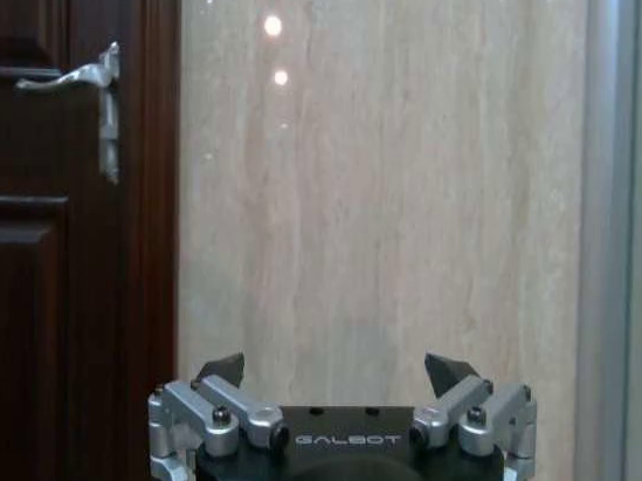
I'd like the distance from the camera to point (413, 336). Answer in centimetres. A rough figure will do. approximately 48 centimetres
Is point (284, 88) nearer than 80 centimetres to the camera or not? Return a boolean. true
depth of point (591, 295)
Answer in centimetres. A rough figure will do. approximately 48 centimetres
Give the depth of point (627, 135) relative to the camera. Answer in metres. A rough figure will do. approximately 0.46 metres
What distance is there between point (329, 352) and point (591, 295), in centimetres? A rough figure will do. approximately 33 centimetres
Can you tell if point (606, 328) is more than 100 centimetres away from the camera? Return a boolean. false
